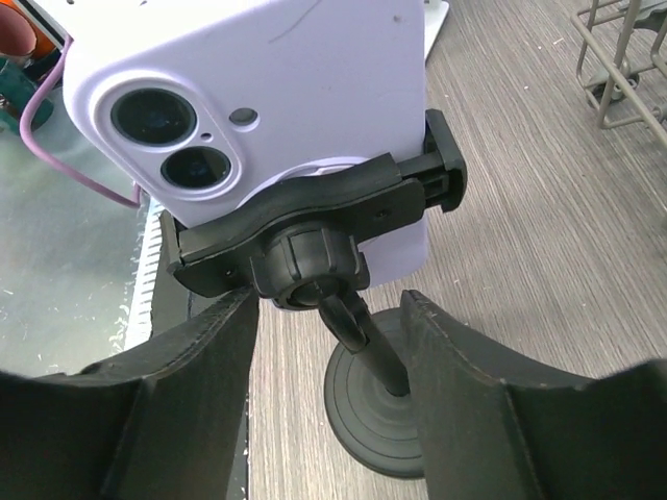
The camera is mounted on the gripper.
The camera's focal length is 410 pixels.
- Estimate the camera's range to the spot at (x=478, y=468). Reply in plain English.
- The depth is 7.0 cm.
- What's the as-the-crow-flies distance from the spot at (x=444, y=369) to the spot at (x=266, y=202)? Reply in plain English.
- Somewhere around 6.1 cm.
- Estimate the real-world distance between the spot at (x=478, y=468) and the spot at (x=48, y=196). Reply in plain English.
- About 64.0 cm, straight-line.
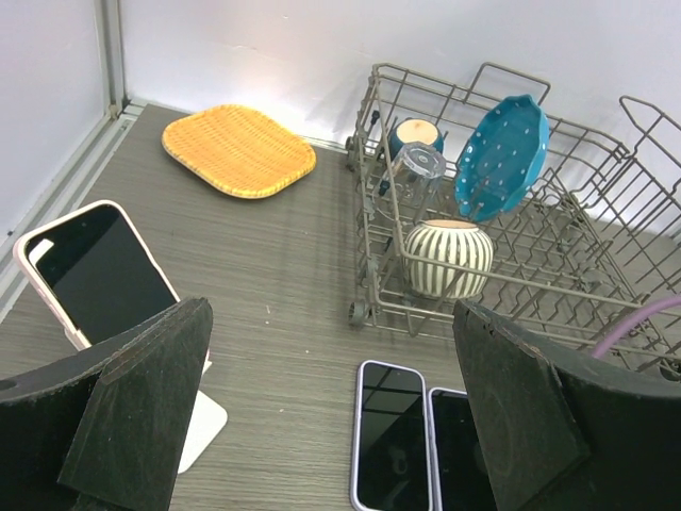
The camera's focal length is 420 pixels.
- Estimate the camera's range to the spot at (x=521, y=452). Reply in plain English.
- The depth is 9.7 cm.
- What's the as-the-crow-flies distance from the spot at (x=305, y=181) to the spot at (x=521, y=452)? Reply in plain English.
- Somewhere around 59.2 cm.
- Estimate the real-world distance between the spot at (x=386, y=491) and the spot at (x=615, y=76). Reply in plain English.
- About 73.9 cm, straight-line.
